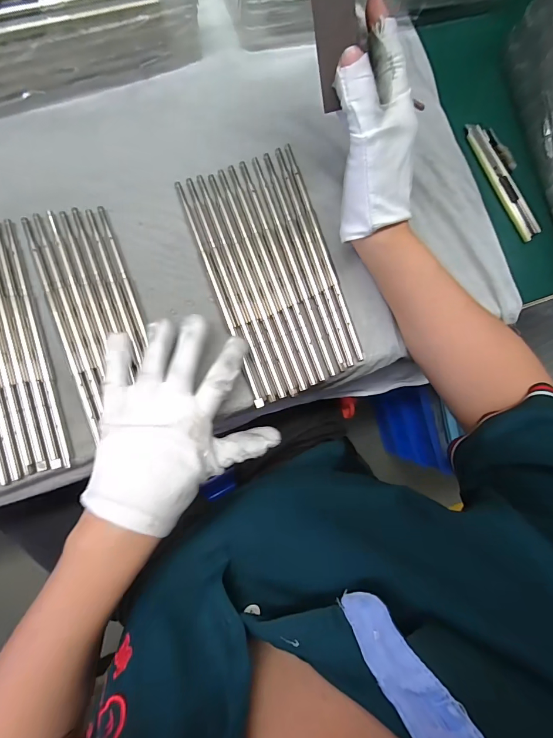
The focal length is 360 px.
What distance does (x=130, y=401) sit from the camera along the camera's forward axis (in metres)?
0.273

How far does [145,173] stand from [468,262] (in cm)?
31.5

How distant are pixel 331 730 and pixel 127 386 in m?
0.234

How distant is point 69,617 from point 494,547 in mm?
253

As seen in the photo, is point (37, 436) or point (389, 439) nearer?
point (37, 436)

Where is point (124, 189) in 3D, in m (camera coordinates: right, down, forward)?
(-0.136, -0.160, 0.325)

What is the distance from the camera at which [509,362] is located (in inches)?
11.53

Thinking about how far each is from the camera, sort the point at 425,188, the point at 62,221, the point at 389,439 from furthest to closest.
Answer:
the point at 389,439, the point at 425,188, the point at 62,221

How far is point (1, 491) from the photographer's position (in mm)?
293

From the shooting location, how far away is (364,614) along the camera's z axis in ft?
0.523

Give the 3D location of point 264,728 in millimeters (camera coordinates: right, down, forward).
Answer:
(-5, 164, 165)

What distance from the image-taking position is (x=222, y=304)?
1.057ft

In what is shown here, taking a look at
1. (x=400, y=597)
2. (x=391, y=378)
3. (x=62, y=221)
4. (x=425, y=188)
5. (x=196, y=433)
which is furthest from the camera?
(x=391, y=378)

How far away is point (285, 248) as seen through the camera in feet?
1.093

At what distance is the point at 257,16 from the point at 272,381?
0.334 m

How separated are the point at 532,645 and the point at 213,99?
441 mm

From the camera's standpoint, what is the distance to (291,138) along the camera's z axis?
0.342 metres

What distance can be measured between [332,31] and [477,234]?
220 millimetres

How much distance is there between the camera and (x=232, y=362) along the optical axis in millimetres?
290

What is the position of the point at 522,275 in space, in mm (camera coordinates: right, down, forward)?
(272, -103, 403)

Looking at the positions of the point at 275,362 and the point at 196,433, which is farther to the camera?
the point at 275,362

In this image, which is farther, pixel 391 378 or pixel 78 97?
pixel 391 378

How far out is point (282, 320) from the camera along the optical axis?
1.071 feet
